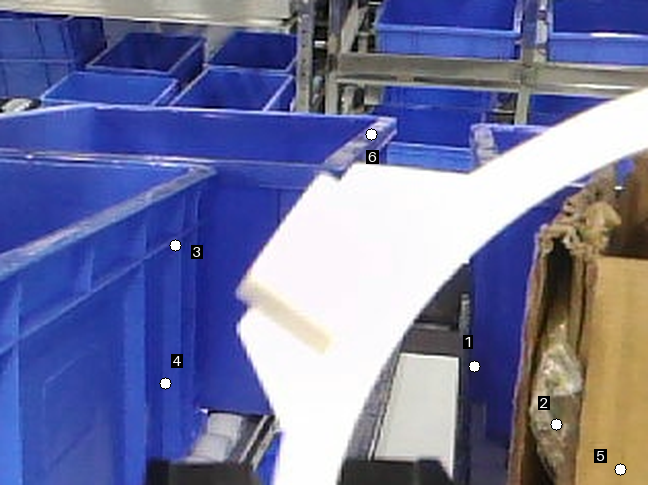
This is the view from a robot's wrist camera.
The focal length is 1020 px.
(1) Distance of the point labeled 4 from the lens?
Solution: 56.2 cm
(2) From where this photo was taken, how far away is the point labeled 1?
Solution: 67.0 cm
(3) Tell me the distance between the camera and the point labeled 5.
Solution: 31.0 cm
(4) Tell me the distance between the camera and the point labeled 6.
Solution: 85.0 cm
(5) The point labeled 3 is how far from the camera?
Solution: 55.6 cm
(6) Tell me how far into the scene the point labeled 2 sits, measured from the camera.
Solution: 31.9 cm
